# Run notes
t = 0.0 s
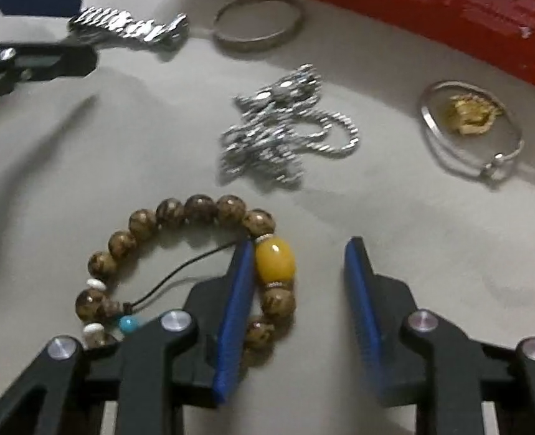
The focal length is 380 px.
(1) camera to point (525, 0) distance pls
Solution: Roughly 4.4 inches.
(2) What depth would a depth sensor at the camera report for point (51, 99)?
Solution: Close to 7.2 inches.
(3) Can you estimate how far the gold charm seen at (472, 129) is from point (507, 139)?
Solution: roughly 0.7 inches
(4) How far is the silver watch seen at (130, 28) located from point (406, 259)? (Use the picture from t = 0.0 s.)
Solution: I'd say 7.6 inches.
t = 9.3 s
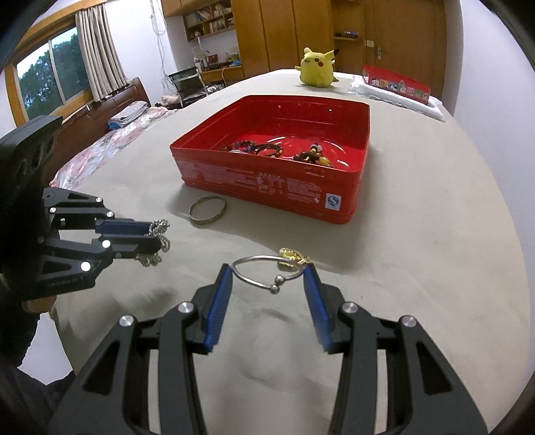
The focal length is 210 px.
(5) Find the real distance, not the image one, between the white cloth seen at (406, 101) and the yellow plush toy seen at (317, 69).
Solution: About 12.7 inches apart.
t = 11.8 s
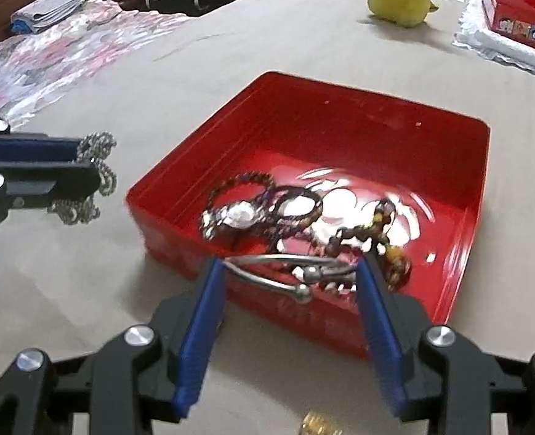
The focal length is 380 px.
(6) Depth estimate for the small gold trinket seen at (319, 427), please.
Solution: 8.5 inches or so.
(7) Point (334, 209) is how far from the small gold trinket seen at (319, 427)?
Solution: Roughly 7.8 inches.
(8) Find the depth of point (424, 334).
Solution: Somewhere near 3.1 inches.
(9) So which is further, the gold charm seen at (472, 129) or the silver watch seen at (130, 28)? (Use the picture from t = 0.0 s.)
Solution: The silver watch is the farther one.
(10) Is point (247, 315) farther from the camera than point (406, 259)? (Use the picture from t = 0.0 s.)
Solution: No.
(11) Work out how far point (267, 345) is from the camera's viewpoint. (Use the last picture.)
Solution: About 10.4 inches.
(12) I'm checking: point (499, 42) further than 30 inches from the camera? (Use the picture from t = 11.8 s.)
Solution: No.
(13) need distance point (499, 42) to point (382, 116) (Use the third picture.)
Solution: 15.0 inches or so.
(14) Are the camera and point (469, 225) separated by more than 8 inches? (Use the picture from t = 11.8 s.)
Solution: Yes.
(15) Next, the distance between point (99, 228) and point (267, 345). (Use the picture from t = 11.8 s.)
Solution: Looks like 8.2 inches.
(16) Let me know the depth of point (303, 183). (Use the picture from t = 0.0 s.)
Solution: 5.6 inches or so.
